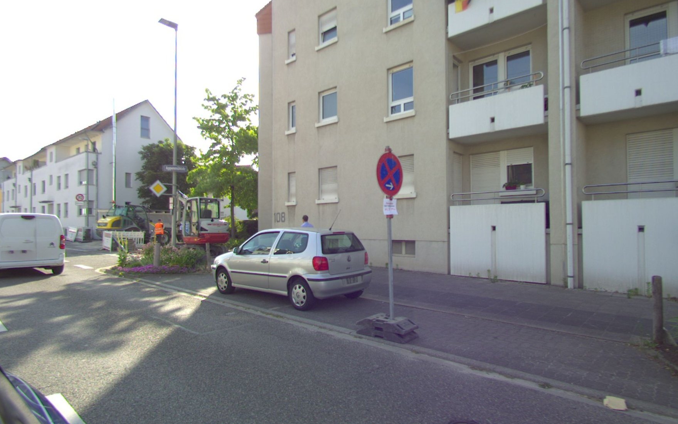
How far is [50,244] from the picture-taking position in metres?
10.8

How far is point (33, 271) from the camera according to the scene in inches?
410

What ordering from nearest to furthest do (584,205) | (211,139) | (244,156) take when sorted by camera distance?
(584,205), (244,156), (211,139)

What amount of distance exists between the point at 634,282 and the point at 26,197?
199ft

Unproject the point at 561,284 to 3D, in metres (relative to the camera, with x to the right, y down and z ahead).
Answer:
(5.02, 1.59, 8.54)

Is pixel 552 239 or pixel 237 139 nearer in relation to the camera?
pixel 552 239

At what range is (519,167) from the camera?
10.6m

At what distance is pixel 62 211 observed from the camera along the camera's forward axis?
126ft

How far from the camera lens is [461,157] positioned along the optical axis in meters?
11.3

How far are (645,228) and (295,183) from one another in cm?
1084

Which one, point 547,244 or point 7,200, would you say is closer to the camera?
point 547,244

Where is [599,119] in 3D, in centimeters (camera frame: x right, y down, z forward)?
(587, -202, 856)

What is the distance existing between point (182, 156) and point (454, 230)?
106 ft

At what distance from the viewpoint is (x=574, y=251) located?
835cm

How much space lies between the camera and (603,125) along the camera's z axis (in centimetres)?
902

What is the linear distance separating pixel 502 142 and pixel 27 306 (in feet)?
38.4

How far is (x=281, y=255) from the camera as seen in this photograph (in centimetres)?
740

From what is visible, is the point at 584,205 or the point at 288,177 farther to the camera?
the point at 288,177

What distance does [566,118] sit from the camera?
8.53m

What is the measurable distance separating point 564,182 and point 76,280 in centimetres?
1371

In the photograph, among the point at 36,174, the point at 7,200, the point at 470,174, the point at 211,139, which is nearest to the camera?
the point at 470,174

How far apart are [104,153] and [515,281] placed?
3798 cm

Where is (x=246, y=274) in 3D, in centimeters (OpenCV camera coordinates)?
(-180, 118, 752)
